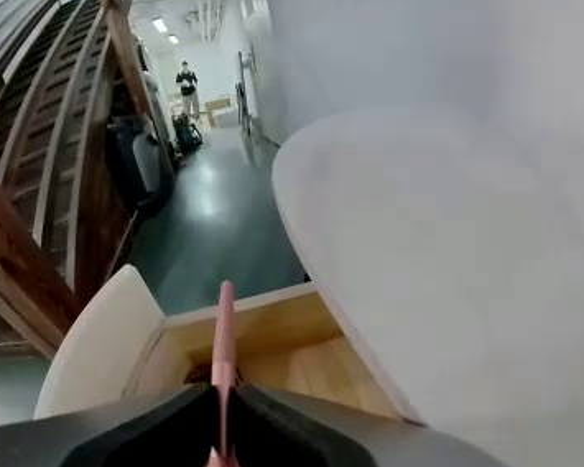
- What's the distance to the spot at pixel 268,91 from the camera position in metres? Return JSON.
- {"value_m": 2.55}
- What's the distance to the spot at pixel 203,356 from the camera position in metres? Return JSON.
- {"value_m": 0.26}
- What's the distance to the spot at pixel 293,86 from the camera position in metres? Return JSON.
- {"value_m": 1.87}
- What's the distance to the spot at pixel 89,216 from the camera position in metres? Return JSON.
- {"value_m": 1.00}
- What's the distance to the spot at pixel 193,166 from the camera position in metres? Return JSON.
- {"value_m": 2.61}
